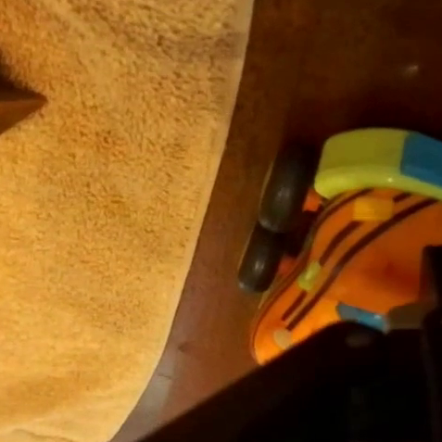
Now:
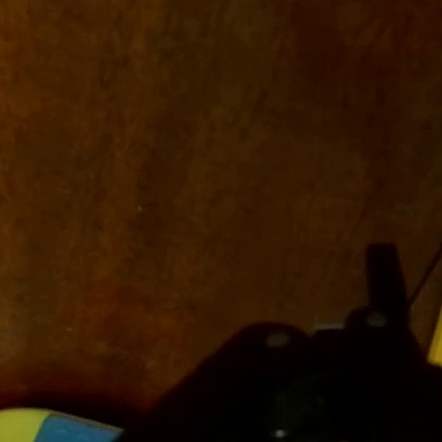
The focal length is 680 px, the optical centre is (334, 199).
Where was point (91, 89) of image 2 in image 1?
out of view
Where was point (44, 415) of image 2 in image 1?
[405, 134]
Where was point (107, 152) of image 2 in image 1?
out of view
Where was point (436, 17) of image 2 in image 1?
out of view
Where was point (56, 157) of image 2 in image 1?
out of view
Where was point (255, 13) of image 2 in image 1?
out of view
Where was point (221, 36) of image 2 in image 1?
out of view
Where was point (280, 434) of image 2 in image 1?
on the gripper
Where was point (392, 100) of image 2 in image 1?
out of view
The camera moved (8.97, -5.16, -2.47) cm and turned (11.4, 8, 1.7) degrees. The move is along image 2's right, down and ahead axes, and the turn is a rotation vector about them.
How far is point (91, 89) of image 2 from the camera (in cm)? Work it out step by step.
Same point in image 1: out of view, so can't triangulate
Depth ≈ 16.5 cm
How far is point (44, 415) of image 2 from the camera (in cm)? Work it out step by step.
Same point in image 1: (405, 134)
Lens distortion: small
Corrected for the turn = (405, 134) rotated by (-11.4, -8, -1.7) degrees = (310, 269)
Disparity in x = 310 - 44 = 266 px
Pixels from centre = 310 - 334 = -24 px
Depth = (focal length · move right - pixels from centre · move ahead) / disparity = (680 · 8.97 - (-24) · (-2.47)) / 266 = (6099.6 - 59.28) / 266 = 6040.32 / 266 = 22.7 cm
